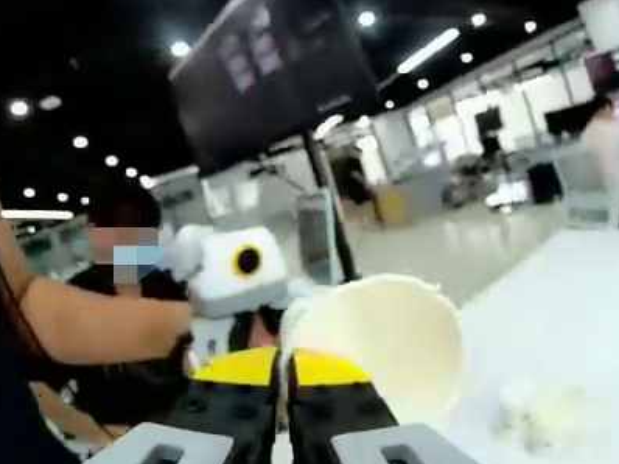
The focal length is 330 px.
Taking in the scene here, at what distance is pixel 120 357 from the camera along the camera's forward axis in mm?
330

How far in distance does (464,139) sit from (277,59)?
5050 millimetres

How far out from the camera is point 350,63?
0.494m

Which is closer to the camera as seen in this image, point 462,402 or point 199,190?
point 462,402

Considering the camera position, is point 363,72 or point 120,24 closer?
point 363,72

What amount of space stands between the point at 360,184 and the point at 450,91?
226.5cm

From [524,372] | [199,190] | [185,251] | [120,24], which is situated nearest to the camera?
[185,251]

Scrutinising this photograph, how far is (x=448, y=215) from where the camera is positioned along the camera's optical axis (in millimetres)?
5079

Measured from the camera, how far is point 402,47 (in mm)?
3893

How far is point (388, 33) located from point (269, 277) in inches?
162.59

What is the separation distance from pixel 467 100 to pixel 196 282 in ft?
18.364

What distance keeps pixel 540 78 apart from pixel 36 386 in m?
6.153

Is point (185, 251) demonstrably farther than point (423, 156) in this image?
No

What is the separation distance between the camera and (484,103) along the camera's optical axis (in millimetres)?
4525

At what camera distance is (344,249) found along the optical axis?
2.626ft

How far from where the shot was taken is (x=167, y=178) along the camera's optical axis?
632.8 centimetres

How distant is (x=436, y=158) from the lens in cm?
502.6

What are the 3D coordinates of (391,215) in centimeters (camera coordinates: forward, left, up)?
(536.6, -136.0, 25.6)

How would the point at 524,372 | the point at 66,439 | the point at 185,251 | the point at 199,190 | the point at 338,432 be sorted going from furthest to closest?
1. the point at 199,190
2. the point at 66,439
3. the point at 524,372
4. the point at 185,251
5. the point at 338,432

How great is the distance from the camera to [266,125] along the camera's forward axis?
0.667 metres

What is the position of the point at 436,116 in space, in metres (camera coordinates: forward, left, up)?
(4.930, -2.134, 1.860)

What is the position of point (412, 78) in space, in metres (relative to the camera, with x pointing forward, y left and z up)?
(5.027, -1.831, 2.574)

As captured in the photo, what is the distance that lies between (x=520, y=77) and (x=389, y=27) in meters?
2.600
